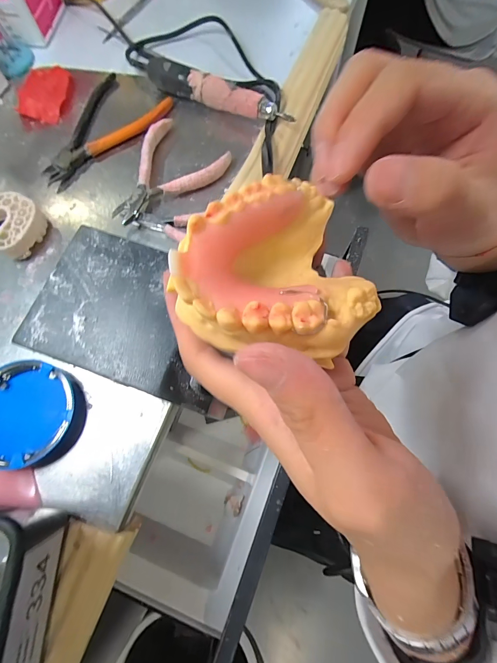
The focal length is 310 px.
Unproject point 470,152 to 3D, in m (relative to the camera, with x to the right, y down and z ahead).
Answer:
(0.097, -0.078, 0.138)

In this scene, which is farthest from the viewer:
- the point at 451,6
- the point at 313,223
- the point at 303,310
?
the point at 451,6

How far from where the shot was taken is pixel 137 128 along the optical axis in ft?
1.063

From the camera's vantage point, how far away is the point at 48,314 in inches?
7.15

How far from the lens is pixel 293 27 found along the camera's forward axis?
15.45 inches

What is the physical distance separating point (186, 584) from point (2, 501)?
0.210 metres

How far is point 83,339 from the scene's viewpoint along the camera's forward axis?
177 mm

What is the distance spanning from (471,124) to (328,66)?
323mm

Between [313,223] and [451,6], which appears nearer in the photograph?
[313,223]

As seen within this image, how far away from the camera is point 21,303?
275mm

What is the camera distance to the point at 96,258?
0.631 feet

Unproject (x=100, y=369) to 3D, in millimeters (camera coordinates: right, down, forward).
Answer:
(-81, 21, 173)

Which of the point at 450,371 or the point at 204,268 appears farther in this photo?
the point at 450,371

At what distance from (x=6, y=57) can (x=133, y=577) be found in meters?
0.580

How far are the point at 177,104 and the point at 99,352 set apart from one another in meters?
0.308

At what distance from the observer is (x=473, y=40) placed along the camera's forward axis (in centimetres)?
81.5

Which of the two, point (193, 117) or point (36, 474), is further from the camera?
point (193, 117)

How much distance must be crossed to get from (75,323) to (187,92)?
0.293 metres

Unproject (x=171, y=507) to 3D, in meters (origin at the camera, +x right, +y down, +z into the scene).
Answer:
(-0.095, 0.217, 0.390)

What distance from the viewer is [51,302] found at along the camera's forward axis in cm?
18.3

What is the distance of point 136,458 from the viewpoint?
24.1 centimetres

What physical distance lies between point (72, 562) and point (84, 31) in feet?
1.771

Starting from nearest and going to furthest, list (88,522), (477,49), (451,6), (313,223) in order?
(313,223), (88,522), (451,6), (477,49)
